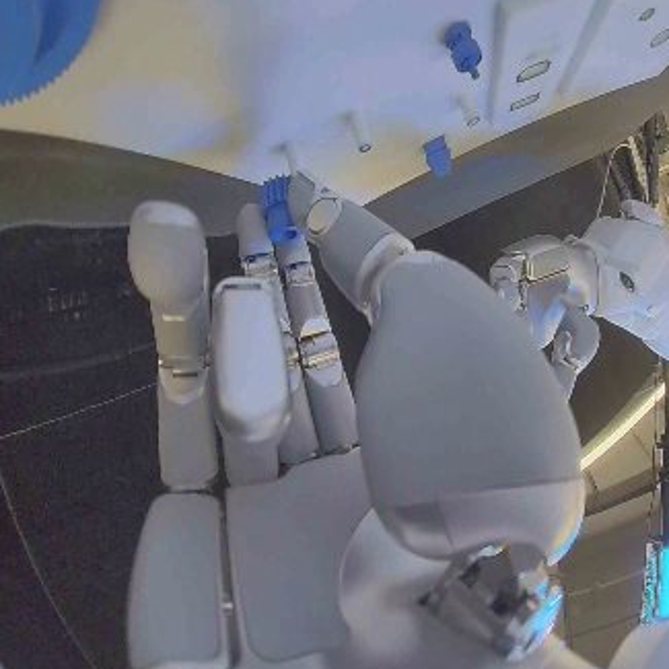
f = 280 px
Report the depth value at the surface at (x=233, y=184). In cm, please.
16.6
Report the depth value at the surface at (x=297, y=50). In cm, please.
8.5
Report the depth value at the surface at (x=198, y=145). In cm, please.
11.7
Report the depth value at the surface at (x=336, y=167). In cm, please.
19.5
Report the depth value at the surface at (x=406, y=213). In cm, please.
40.7
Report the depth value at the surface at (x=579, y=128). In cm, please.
22.8
